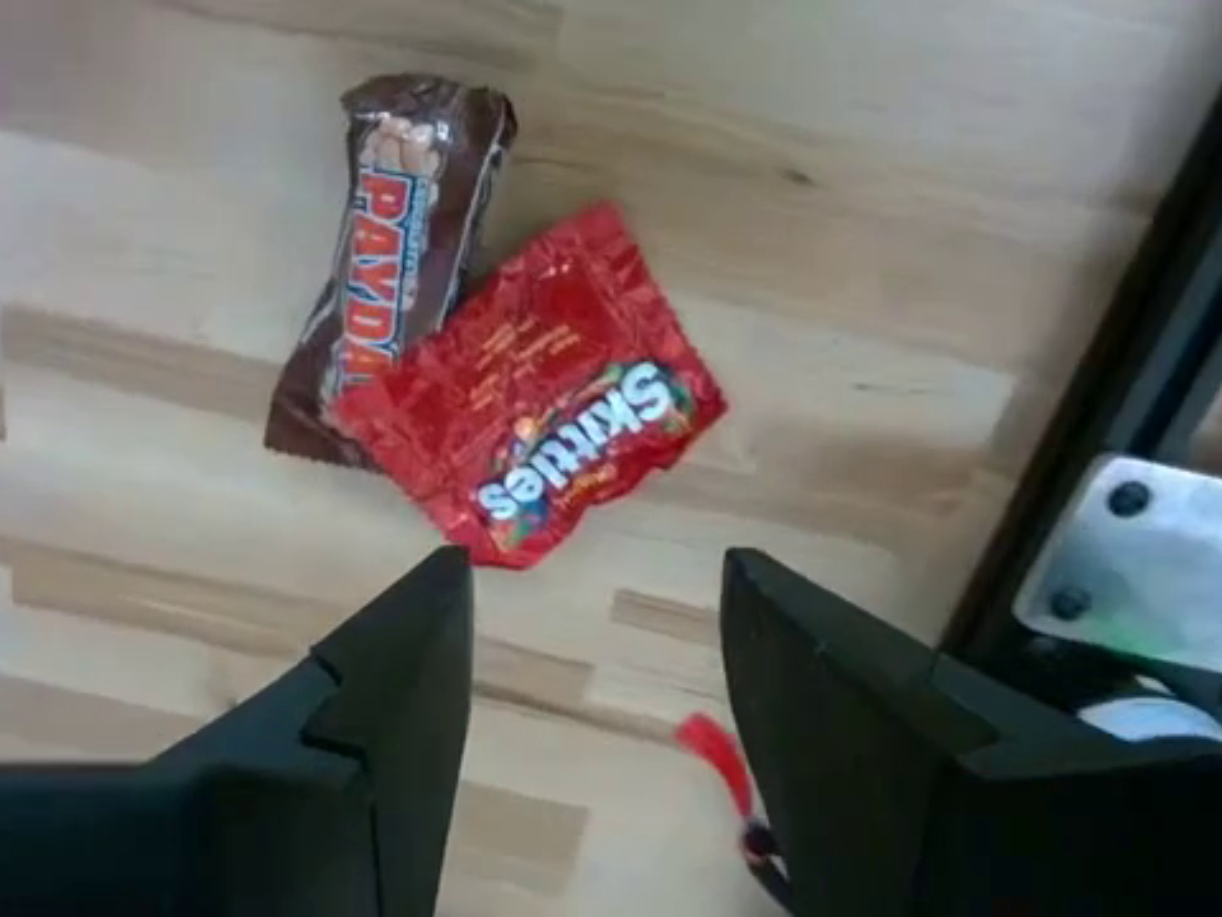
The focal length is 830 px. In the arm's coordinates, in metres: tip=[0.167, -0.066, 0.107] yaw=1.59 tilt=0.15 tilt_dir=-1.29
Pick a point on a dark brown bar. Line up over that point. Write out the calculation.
Dark brown bar: pixel (395, 255)
Going straight down, the gripper lands at: (643, 360)
Error right in the picture ≈ -0.055 m
Error up in the picture ≈ 0.028 m
Picture right, in the arm's axes = (cos(yaw), sin(yaw)) = (cos(1.59), sin(1.59)) = (-0.019, 1.000)
Picture up, in the arm's axes = (-sin(yaw), cos(yaw)) = (-1.000, -0.019)
Move = error right × picture right + error up × picture up = -0.055 × (-0.019, 1.000) + 0.028 × (-1.000, -0.019) = (-0.027, -0.056) m
New position = tip + move = (0.167, -0.066) + (-0.027, -0.056) = (0.140, -0.122) m
Distance to move = √((-0.027)² + (-0.056)²) = 0.062 m
Lined up to begin with (within 0.02 m)? 0.062 ≥ 0.02, so no
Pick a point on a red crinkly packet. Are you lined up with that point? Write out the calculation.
Red crinkly packet: pixel (556, 436)
Going straight down, the gripper lands at: (643, 360)
Error right in the picture ≈ -0.021 m
Error up in the picture ≈ -0.020 m
Picture right, in the arm's axes = (cos(yaw), sin(yaw)) = (cos(1.59), sin(1.59)) = (-0.019, 1.000)
Picture up, in the arm's axes = (-sin(yaw), cos(yaw)) = (-1.000, -0.019)
Move = error right × picture right + error up × picture up = -0.021 × (-0.019, 1.000) + (-0.020) × (-1.000, -0.019) = (0.020, -0.021) m
New position = tip + move = (0.167, -0.066) + (0.020, -0.021) = (0.187, -0.087) m
Distance to move = √(0.020² + (-0.021)²) = 0.029 m
Lined up (within 0.02 m)? 0.029 ≥ 0.02, so no
